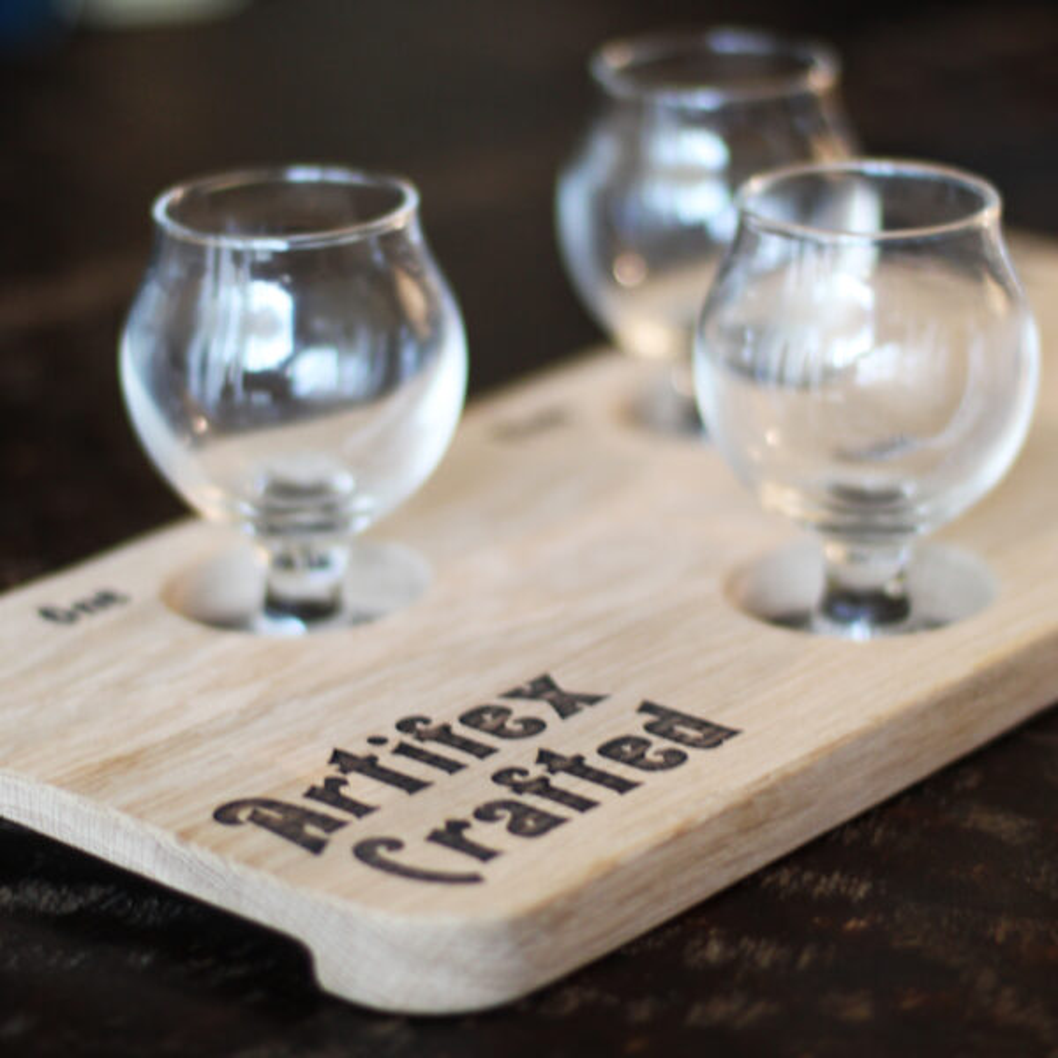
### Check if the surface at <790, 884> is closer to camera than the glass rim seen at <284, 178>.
yes

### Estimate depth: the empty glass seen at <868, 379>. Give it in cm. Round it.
approximately 59 centimetres

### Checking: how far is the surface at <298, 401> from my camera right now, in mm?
approximately 610 millimetres

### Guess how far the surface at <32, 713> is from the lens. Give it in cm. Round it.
approximately 58 centimetres

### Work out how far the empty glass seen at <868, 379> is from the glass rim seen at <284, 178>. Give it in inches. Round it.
approximately 5 inches

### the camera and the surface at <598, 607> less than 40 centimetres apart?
no

